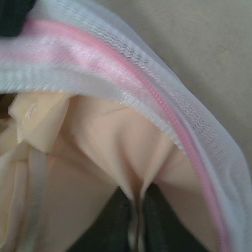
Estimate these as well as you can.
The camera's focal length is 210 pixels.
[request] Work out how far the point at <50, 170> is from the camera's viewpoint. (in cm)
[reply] Looks like 13 cm.
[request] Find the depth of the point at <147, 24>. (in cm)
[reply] It's roughly 19 cm from the lens.
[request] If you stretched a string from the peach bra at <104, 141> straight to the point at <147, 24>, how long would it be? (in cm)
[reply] They're about 13 cm apart.
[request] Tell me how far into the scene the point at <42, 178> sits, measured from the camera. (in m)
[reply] Close to 0.12 m.
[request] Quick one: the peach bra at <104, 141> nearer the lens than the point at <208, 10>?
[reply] yes
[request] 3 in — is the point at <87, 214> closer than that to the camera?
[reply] no
